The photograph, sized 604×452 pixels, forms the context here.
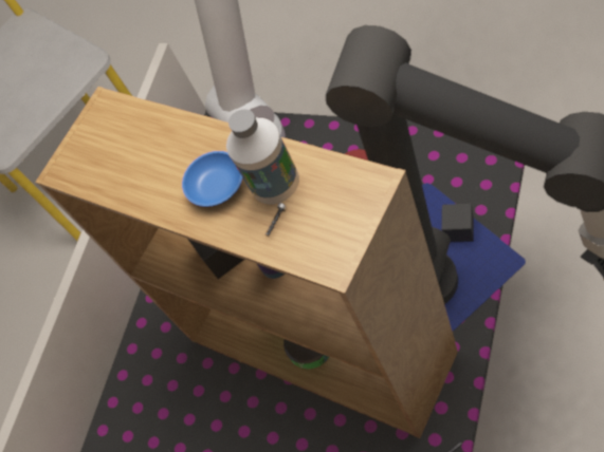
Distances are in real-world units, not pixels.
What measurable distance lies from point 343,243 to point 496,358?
1.248 metres

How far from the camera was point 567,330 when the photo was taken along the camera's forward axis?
6.919 ft

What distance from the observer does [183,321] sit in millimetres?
1578

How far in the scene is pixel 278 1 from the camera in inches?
113.79

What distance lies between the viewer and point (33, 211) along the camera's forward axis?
2.726 meters

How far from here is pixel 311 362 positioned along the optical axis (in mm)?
1517

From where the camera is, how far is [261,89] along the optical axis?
2724 millimetres

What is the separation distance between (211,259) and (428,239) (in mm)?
354

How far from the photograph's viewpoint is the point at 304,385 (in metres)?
1.533

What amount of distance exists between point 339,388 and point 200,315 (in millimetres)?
302

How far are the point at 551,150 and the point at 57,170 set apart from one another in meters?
0.637

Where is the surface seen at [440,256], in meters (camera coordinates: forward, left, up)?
(1.466, -0.232, -0.051)

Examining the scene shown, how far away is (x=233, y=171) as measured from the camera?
106.5 centimetres

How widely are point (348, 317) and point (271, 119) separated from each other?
60.3 cm

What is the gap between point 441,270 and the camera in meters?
1.472

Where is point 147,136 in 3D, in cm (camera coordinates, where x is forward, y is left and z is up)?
(113.7, 20.4, 11.8)

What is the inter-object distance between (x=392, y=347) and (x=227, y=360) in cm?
51.6

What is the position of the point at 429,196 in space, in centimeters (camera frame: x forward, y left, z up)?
(166.1, -24.3, 5.5)
